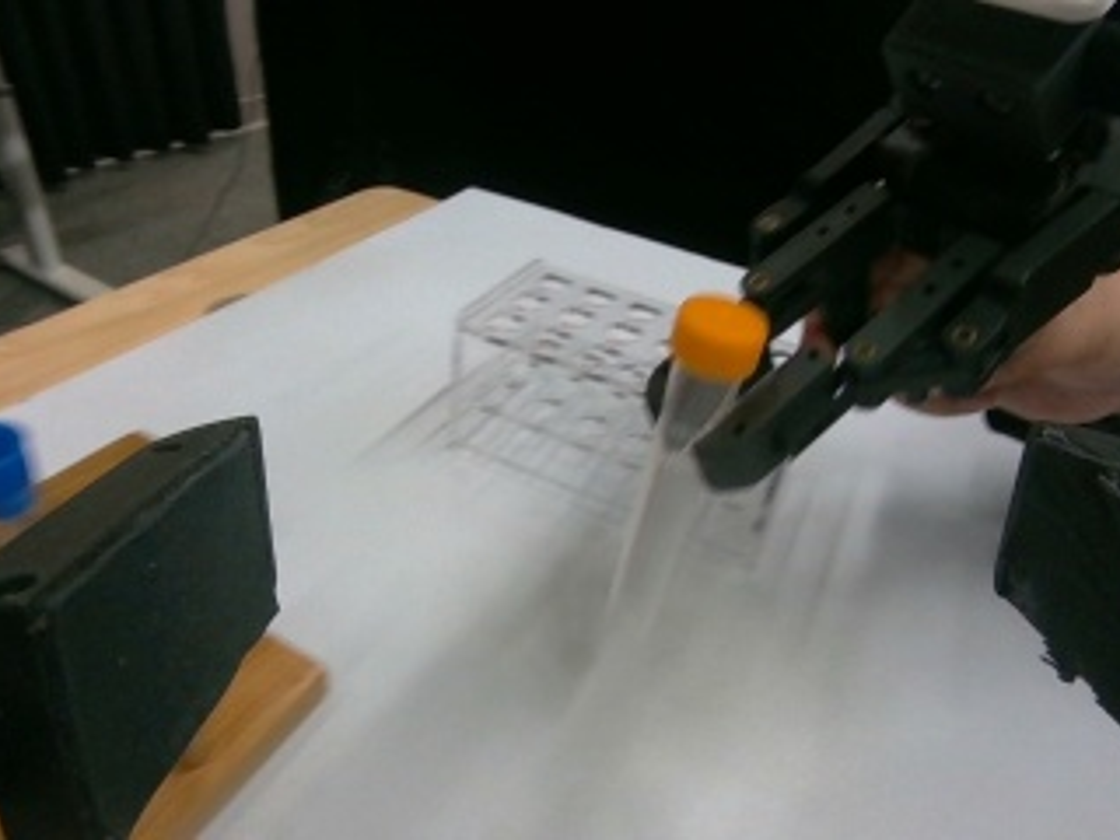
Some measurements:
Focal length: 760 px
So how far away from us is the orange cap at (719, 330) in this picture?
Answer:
I'd estimate 17.1 centimeters.
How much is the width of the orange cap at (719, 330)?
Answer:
Around 2.2 centimeters across.
